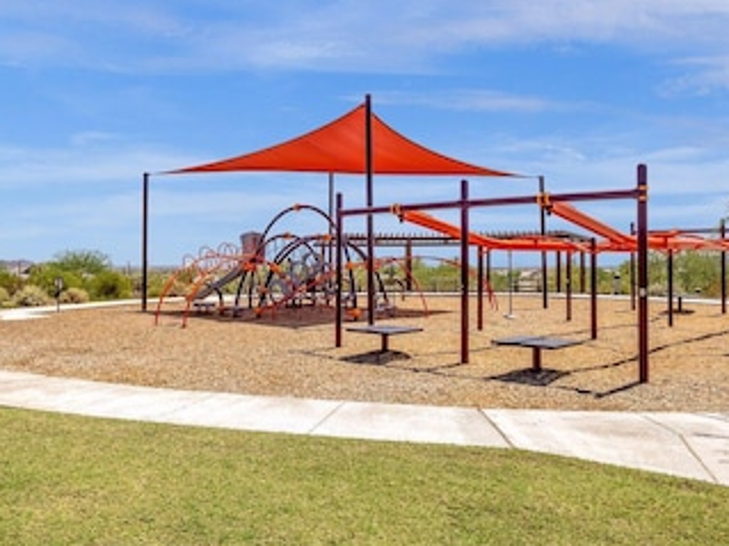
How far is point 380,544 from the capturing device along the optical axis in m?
4.16

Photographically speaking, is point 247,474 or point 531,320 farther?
point 531,320

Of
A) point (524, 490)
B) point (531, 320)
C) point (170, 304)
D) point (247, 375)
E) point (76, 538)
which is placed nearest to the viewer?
point (76, 538)

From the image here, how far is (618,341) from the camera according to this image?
1390 centimetres

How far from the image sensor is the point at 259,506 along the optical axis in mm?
4685

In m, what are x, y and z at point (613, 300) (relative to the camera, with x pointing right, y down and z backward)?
(8.11, 0.89, -25.67)

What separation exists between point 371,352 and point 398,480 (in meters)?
6.82

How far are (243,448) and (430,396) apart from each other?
3199 mm

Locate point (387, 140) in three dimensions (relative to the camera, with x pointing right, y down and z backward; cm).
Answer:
(57, -365, -2077)

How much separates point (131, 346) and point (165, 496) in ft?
27.5

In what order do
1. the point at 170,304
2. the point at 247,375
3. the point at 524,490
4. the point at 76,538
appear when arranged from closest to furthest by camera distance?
the point at 76,538 < the point at 524,490 < the point at 247,375 < the point at 170,304

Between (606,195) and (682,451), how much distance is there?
14.8ft

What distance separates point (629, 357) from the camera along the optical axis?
11.9 meters

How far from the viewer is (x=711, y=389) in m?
9.33

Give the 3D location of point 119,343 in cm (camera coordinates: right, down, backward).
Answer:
(-435, 126, -1305)

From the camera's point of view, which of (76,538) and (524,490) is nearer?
(76,538)

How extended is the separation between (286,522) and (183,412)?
10.6 ft

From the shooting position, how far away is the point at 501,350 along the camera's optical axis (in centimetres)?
1268

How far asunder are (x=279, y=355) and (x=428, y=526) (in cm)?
751

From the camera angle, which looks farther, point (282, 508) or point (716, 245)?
point (716, 245)

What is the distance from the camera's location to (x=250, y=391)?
8.73 m

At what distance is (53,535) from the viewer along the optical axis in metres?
4.16

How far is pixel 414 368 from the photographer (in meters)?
10.7
